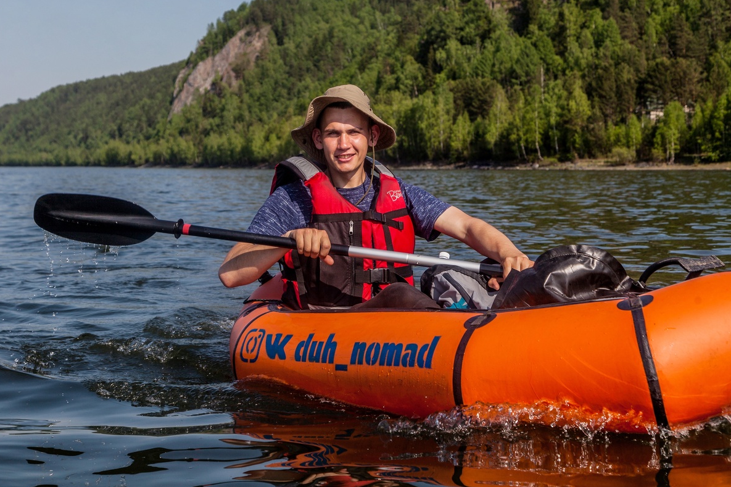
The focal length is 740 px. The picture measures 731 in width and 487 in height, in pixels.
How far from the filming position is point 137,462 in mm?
3146

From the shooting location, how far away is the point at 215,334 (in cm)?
643

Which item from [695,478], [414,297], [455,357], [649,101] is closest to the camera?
[695,478]

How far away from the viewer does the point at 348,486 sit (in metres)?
2.82

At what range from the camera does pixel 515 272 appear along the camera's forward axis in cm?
393

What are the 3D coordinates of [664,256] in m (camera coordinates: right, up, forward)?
(3.75, -0.16, 9.31)

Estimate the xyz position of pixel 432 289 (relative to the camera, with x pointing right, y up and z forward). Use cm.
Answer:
(46, -32, 513)

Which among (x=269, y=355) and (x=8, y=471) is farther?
(x=269, y=355)

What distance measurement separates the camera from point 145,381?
4864 millimetres

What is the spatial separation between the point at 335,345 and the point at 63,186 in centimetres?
4048

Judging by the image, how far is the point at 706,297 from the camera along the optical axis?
317 centimetres

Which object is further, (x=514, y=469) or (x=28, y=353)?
(x=28, y=353)

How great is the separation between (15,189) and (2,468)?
3633cm

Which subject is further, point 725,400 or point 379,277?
point 379,277

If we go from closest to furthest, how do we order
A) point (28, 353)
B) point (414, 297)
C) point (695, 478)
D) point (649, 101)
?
point (695, 478) → point (414, 297) → point (28, 353) → point (649, 101)

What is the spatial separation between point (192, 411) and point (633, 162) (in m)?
48.9

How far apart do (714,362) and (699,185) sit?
25027 mm

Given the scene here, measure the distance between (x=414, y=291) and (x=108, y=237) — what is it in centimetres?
242

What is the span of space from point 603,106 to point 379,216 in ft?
194

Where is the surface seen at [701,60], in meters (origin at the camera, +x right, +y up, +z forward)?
(33.56, 18.32, 73.95)

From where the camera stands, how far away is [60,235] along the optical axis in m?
5.58

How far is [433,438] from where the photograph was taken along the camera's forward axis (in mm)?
3468

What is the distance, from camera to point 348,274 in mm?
4705
